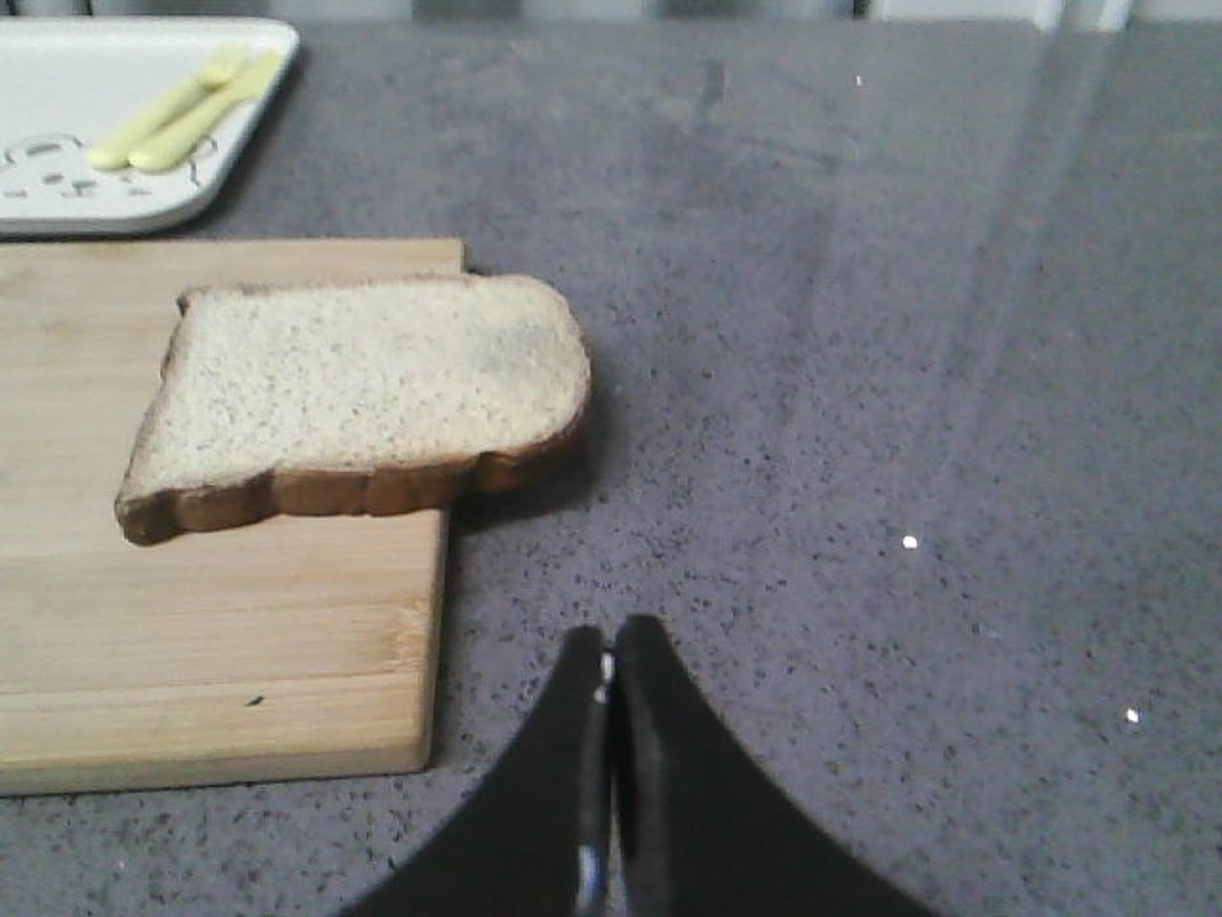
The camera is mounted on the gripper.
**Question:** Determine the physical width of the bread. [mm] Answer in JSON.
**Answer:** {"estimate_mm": 137}

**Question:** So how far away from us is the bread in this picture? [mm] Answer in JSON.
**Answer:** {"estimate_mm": 296}

